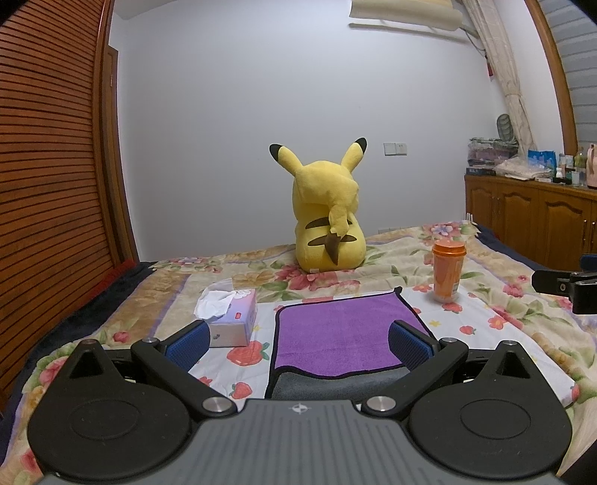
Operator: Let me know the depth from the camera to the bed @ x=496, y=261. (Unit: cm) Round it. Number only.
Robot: 81
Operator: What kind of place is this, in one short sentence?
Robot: It looks like a bedroom, with things set out on a flowery bedspread.
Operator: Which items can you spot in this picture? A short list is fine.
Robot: Plush toy, tissue box, orange cup, purple cloth
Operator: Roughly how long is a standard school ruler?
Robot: About 30 cm
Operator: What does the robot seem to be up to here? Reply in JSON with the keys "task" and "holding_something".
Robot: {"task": "unclear, perhaps handling the cloth or items in front of it", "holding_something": false}
